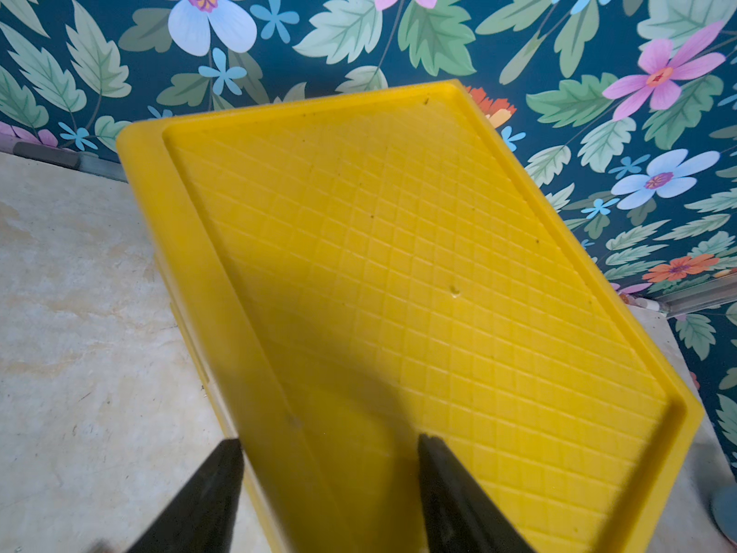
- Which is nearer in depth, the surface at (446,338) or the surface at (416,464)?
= surface at (416,464)
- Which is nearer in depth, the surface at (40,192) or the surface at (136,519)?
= surface at (136,519)
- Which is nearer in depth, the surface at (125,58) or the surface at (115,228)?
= surface at (125,58)
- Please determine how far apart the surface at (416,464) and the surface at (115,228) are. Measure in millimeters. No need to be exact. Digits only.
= 337
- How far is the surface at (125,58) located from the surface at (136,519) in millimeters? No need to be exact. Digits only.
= 341
